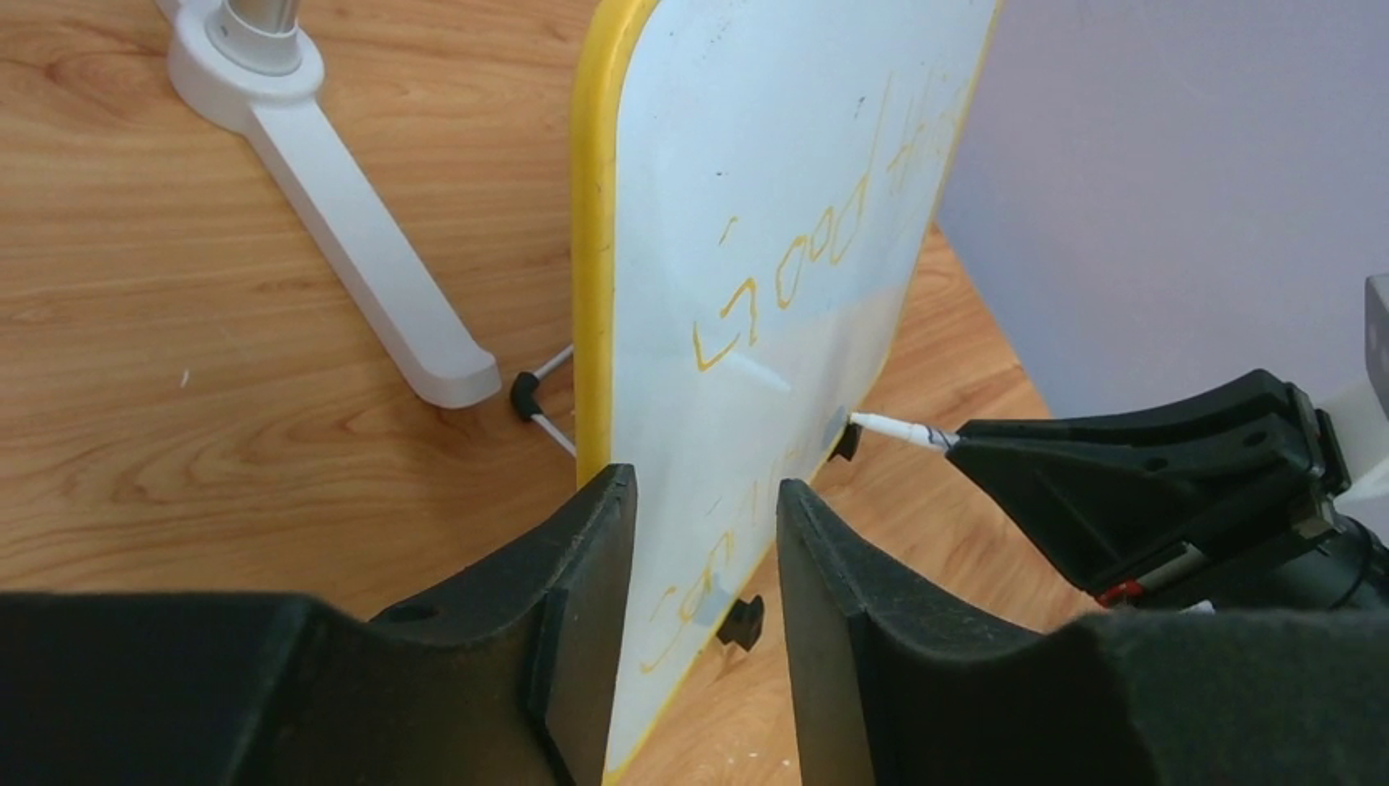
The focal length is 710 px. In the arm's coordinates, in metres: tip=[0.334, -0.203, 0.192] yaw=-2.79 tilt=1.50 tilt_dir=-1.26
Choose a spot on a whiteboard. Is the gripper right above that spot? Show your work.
Whiteboard: pixel (769, 113)
Going straight down, the gripper lands at: (442, 666)
Error right in the picture ≈ -0.013 m (measured in the arm's xy plane; from this camera angle, the point appears right of the landing spot)
Error up in the picture ≈ 0.072 m
Picture right, in the arm's axes = (cos(yaw), sin(yaw)) = (cos(-2.79), sin(-2.79)) = (-0.939, -0.344)
Picture up, in the arm's axes = (-sin(yaw), cos(yaw)) = (0.344, -0.939)
Move = error right * picture right + error up * picture up = -0.013 * (-0.939, -0.344) + 0.072 * (0.344, -0.939) = (0.037, -0.063) m
Target = tip + move = (0.334, -0.203) + (0.037, -0.063) = (0.371, -0.266) m
Distance to move = sqrt(0.037^2 + (-0.063)^2) = 0.073 m
Lined up (within 0.02 m)? 0.073 >= 0.02, so no
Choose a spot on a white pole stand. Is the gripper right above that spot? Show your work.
White pole stand: pixel (243, 56)
Going straight down, the gripper lands at: (442, 666)
Error right in the picture ≈ -0.152 m
Error up in the picture ≈ 0.216 m
Picture right, in the arm's axes = (cos(yaw), sin(yaw)) = (cos(-2.79), sin(-2.79)) = (-0.939, -0.344)
Picture up, in the arm's axes = (-sin(yaw), cos(yaw)) = (0.344, -0.939)
Move = error right * picture right + error up * picture up = -0.152 * (-0.939, -0.344) + 0.216 * (0.344, -0.939) = (0.217, -0.151) m
Target = tip + move = (0.334, -0.203) + (0.217, -0.151) = (0.551, -0.354) m
Distance to move = sqrt(0.217^2 + (-0.151)^2) = 0.264 m
Lined up (within 0.02 m)? 0.264 >= 0.02, so no
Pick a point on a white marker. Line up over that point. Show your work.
White marker: pixel (932, 438)
Going straight down, the gripper lands at: (442, 666)
Error right in the picture ≈ 0.162 m
Error up in the picture ≈ 0.102 m
Picture right, in the arm's axes = (cos(yaw), sin(yaw)) = (cos(-2.79), sin(-2.79)) = (-0.939, -0.344)
Picture up, in the arm's axes = (-sin(yaw), cos(yaw)) = (0.344, -0.939)
Move = error right * picture right + error up * picture up = 0.162 * (-0.939, -0.344) + 0.102 * (0.344, -0.939) = (-0.117, -0.152) m
Target = tip + move = (0.334, -0.203) + (-0.117, -0.152) = (0.217, -0.355) m
Distance to move = sqrt((-0.117)^2 + (-0.152)^2) = 0.192 m
Lined up to begin with (within 0.02 m)? 0.192 >= 0.02, so no
